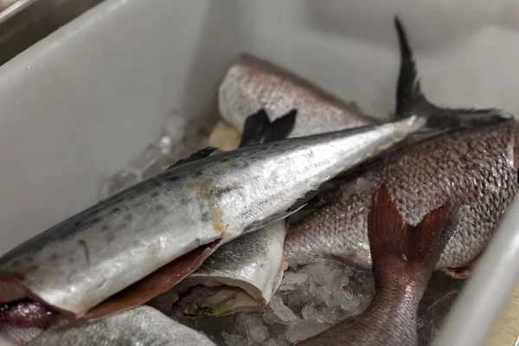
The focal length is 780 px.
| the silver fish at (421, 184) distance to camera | 51.7 cm |
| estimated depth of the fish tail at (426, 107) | 59.8 cm |
